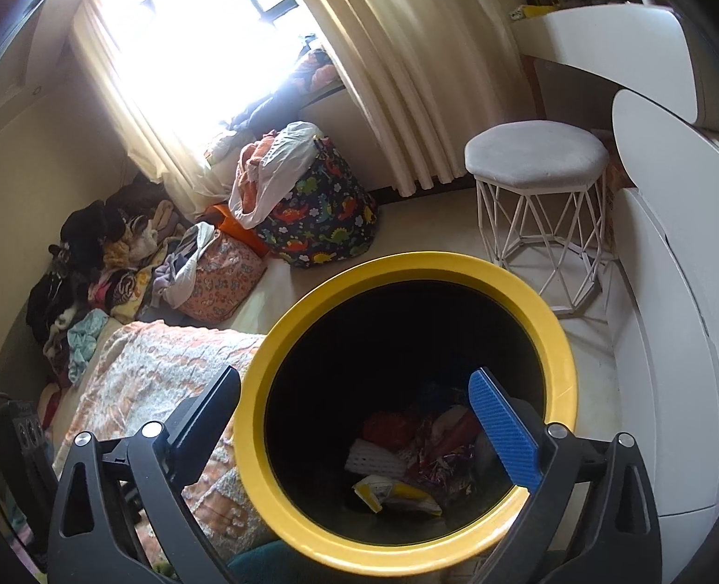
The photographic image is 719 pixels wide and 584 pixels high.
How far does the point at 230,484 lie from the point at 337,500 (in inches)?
4.34

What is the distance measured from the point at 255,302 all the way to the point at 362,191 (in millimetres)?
765

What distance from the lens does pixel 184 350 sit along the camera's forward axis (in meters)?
0.395

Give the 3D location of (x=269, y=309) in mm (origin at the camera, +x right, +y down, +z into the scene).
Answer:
(-421, 84, 1288)

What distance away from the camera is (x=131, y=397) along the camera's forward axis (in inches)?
14.35

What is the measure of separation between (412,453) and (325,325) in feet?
0.646

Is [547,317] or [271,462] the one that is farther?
[271,462]

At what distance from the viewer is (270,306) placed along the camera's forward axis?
130.2 cm

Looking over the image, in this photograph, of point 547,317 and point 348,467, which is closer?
point 547,317

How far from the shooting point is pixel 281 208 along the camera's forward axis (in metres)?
1.026

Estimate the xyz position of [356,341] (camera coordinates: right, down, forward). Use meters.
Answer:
(-0.003, 0.053, 0.303)

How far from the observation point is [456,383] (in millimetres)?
345

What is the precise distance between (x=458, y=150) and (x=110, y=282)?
2.001m

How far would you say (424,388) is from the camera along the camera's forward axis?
1.190 feet

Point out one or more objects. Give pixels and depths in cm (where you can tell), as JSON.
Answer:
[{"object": "dinosaur-print bag", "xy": [320, 210], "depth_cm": 105.9}, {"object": "white wire stool", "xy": [538, 158]}]

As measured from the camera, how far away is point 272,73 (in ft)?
3.823

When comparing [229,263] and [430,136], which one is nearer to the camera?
[430,136]

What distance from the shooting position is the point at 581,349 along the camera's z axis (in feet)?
1.855
